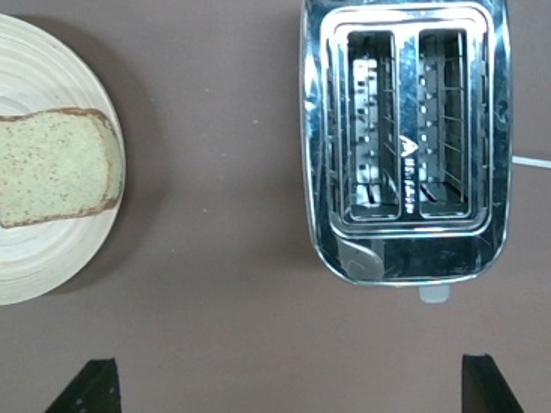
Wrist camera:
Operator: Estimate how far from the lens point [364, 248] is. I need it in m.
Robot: 0.44 m.
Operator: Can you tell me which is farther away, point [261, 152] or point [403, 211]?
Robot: Point [261, 152].
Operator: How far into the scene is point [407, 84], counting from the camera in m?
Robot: 0.42 m.
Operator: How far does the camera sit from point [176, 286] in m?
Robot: 0.66 m.
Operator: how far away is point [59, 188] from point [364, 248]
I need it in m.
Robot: 0.35 m.
